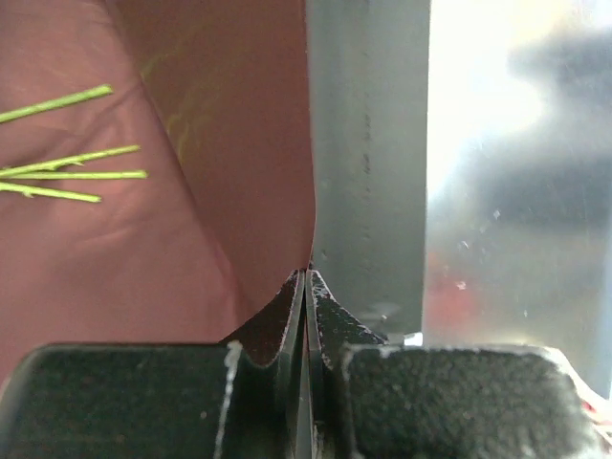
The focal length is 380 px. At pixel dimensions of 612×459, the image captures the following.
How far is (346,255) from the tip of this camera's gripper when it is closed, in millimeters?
223

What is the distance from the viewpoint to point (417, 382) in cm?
3.2

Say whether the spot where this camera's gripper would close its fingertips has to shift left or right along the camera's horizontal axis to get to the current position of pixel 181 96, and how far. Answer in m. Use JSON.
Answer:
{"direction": "left", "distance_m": 0.088}

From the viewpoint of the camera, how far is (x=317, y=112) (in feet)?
1.097

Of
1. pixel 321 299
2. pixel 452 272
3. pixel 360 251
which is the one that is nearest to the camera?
pixel 321 299

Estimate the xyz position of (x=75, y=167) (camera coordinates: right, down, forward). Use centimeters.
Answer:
(-17.6, -5.1, 28.1)

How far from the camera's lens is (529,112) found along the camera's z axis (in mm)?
410

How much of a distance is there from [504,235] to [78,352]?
0.468 meters

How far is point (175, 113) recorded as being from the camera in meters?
0.274

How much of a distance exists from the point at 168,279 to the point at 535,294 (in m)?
0.423

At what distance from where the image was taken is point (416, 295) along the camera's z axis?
1.331 ft

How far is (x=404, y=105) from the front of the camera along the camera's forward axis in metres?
0.359

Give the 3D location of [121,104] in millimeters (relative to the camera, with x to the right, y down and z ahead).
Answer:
(-143, -100, 285)

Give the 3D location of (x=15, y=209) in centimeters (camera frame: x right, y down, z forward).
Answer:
(-21.6, -1.9, 27.3)

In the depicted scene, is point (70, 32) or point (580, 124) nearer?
point (70, 32)

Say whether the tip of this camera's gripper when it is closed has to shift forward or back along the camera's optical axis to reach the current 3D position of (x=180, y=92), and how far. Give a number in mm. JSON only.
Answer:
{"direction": "forward", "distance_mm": 112}

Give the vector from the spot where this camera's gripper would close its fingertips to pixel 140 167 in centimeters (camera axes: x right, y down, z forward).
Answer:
(-13.2, -7.1, 14.7)

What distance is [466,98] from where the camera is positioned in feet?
1.255

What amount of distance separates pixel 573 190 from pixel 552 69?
0.144 m

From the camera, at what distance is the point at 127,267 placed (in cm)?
30.7

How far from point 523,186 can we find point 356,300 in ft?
0.775

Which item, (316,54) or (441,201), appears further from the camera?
(441,201)

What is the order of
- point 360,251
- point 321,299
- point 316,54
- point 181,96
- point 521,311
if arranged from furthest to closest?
1. point 521,311
2. point 360,251
3. point 316,54
4. point 181,96
5. point 321,299

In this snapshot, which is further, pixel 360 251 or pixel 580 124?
pixel 580 124

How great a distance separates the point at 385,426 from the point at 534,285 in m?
0.506

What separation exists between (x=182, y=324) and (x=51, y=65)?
0.731 feet

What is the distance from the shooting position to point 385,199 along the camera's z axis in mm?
369
